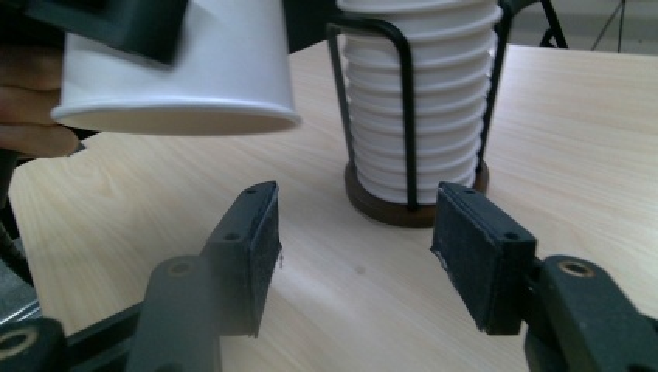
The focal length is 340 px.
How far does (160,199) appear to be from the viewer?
0.296 metres

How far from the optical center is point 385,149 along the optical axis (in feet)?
0.687

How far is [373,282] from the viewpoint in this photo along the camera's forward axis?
0.198m

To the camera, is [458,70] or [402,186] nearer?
[458,70]

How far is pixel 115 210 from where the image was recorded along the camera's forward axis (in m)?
0.293

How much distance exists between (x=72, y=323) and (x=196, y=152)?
193 millimetres

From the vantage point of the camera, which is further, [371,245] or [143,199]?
[143,199]

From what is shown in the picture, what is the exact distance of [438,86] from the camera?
17.7 cm

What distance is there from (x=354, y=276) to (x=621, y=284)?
140mm

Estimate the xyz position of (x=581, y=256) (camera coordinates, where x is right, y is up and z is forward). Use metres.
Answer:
(0.145, -0.041, 0.192)

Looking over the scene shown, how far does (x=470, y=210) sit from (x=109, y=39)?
3.85 inches

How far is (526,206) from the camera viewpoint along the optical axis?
0.749 ft

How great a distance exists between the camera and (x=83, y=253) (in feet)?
0.827

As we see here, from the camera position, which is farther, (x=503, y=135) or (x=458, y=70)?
(x=503, y=135)

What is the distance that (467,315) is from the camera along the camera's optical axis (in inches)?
6.84

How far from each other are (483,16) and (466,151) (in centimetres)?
7.8

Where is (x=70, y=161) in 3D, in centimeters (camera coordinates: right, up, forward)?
(-29.3, 2.7, 38.0)
